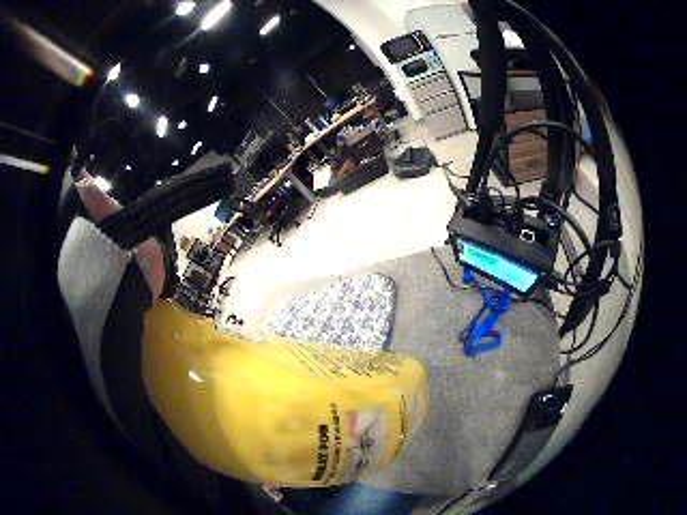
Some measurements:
> From this vantage point, how far off is pixel (x=254, y=288)? [inches]
77.4
> What's the camera depth reading for pixel (x=408, y=219)? [inches]
41.2
> How far back from the lens is pixel (x=258, y=310)? [inches]
63.4
> how far away is pixel (x=434, y=365) from the camera in this shot
[inches]
6.9
> I want to know how far pixel (x=445, y=340) is from the camera. [inches]
7.4
> i need the depth for pixel (x=464, y=247)
[inches]
6.9
> How far is pixel (x=445, y=340) from pixel (x=308, y=104)? [inches]
194.0
